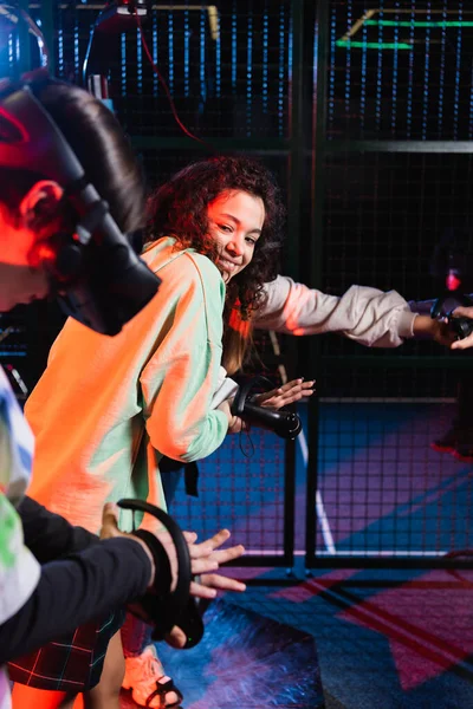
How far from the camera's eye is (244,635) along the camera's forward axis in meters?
3.41

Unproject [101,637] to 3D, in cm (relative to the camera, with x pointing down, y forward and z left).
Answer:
(75, 202, 36)

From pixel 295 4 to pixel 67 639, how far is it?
2965 millimetres

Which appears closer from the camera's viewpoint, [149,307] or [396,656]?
[149,307]

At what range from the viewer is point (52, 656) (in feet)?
6.56

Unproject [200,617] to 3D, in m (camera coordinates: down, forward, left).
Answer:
(0.47, 1.36, 0.06)

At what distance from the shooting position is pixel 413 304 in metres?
3.34

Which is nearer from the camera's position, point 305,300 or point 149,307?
point 149,307

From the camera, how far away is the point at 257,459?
6641 mm

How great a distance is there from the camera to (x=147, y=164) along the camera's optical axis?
15.9 feet

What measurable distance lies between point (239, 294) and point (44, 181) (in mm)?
1639

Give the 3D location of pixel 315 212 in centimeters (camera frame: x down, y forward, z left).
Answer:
(-71, 379, -39)

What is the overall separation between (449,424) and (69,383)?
259 inches

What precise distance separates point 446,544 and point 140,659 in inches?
92.2

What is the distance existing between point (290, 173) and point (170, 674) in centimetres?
235

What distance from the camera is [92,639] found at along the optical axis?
2.00m

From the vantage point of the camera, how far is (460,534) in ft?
15.9

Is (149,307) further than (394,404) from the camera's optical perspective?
No

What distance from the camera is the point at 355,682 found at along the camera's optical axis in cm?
313

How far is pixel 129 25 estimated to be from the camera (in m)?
2.94

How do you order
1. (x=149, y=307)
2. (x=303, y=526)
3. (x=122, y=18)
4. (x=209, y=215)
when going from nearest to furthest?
1. (x=149, y=307)
2. (x=209, y=215)
3. (x=122, y=18)
4. (x=303, y=526)

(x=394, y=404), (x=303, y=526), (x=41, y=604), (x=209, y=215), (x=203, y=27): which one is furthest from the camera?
(x=394, y=404)

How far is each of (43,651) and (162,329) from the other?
2.97ft
